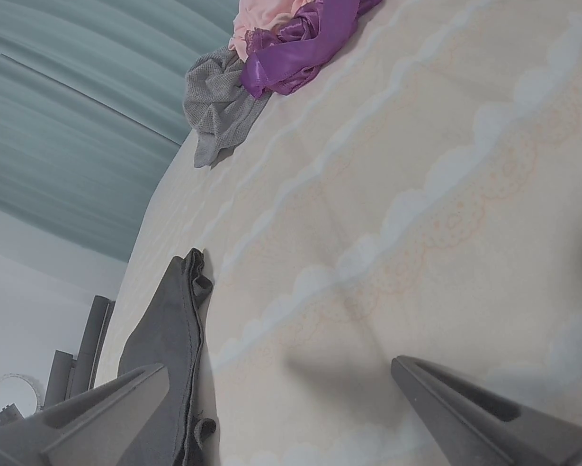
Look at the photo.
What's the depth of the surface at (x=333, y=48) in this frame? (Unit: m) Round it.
0.20 metres

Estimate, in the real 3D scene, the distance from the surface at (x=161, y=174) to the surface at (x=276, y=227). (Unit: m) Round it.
1.88 metres

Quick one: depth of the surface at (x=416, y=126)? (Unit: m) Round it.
0.11 metres

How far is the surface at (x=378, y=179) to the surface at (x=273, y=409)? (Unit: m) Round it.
0.12 metres

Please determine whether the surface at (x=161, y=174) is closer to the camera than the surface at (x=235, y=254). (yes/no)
No

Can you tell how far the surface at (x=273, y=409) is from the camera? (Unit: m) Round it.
0.10 metres

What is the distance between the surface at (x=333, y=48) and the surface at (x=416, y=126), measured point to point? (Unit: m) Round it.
0.15 metres

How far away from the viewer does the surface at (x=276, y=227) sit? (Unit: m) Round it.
0.17 metres

